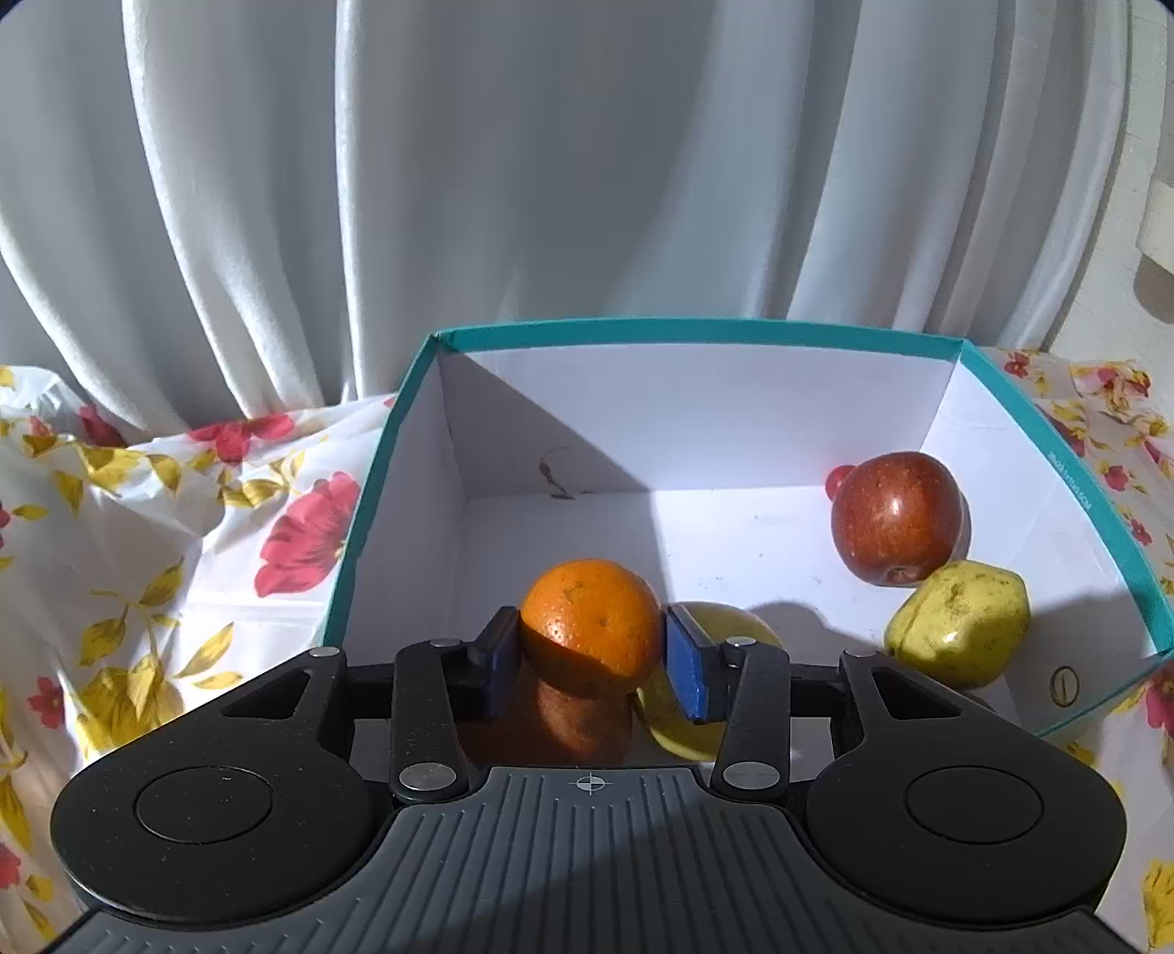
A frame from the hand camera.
If the robot finishes with the yellow pear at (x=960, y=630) and moves on to the orange at (x=593, y=627), is its sideways motion in the image to the right or left?
left
Should a centred tool travel away from or towards the right side of the frame to grab the yellow pear?
towards
If the camera were focused on the yellow pear, would switching to the orange at (x=593, y=627) mean focusing nearer?
yes
In a camera frame with z pointing forward, is the z-offset from the yellow pear to the orange at (x=593, y=627) negative or positive?
negative
